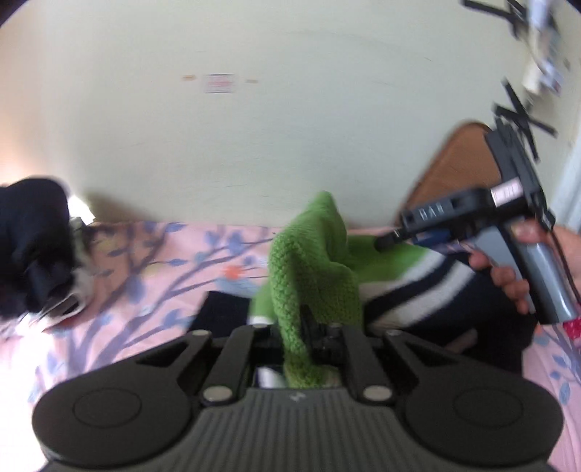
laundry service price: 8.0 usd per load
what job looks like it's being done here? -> handling or folding clothes on a bed
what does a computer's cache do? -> it keeps often-used data close by so it can be reached faster.
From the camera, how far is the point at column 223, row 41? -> 9.4 in
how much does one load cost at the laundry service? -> 8.0 usd per load
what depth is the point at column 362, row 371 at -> 2.7 in
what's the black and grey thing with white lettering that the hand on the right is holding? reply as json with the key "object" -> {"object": "handheld gripper"}
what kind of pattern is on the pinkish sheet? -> it has a floral print with blue and orange bits.
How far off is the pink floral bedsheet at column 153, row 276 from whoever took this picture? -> 11.7 in
